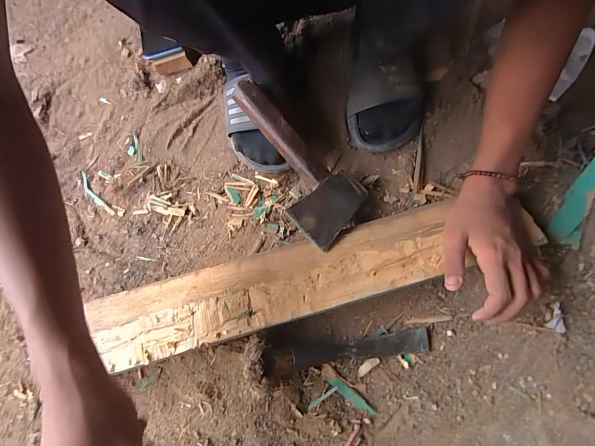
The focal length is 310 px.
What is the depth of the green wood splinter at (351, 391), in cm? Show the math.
Opposite edges: (322, 365), (375, 416)
True span ≈ 8.4 cm
Apparent span = √((375 − 322)² + (416 − 365)²) = 74 px
Distance from the camera = focal length × true span ÷ apparent span = 310 × 8.4 ÷ 74 = 35.2 cm
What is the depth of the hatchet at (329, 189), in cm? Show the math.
Opposite edges: (232, 93), (357, 211)
True span ≈ 22.6 cm
Apparent span = √((357 − 232)² + (211 − 93)²) = 172 px
Distance from the camera = focal length × true span ÷ apparent span = 310 × 22.6 ÷ 172 = 40.7 cm
